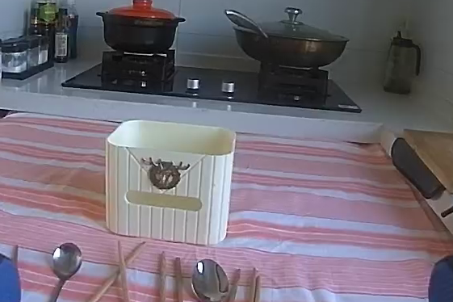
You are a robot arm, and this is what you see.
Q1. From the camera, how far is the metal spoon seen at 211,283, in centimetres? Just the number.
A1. 51.3

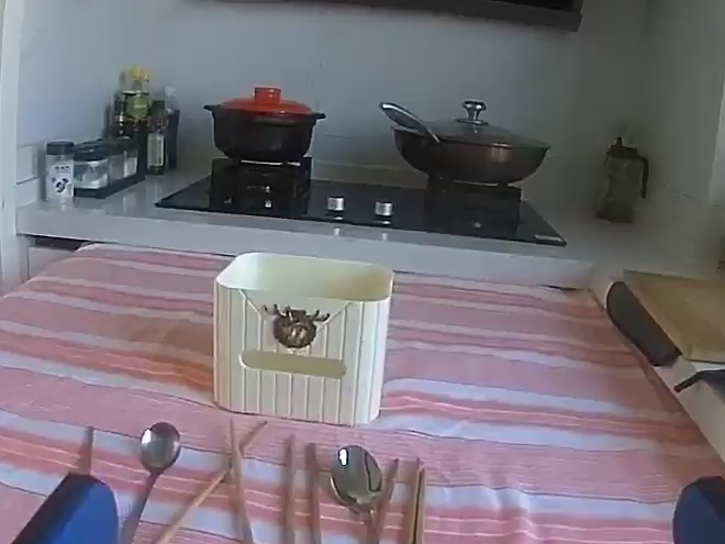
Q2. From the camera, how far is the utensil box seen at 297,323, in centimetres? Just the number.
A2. 59.2

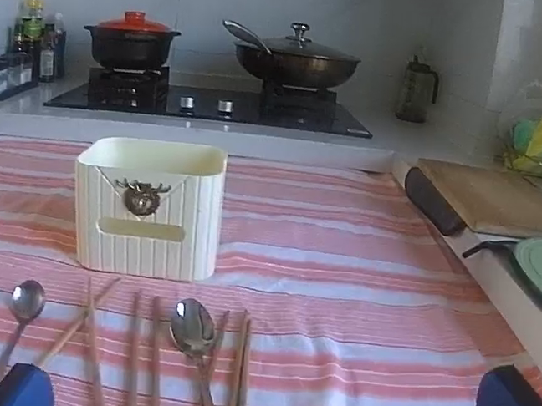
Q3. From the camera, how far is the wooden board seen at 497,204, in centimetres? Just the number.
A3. 72.4

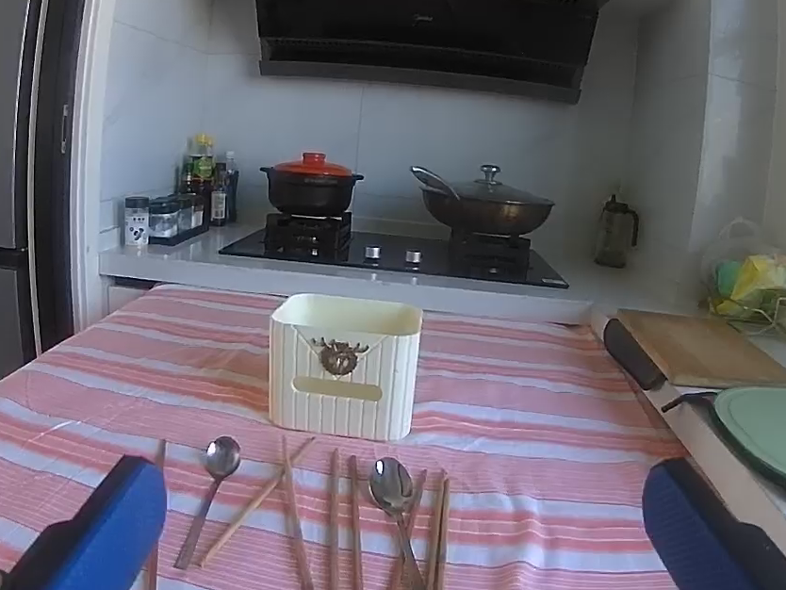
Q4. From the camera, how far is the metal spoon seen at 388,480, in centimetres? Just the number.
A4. 51.7

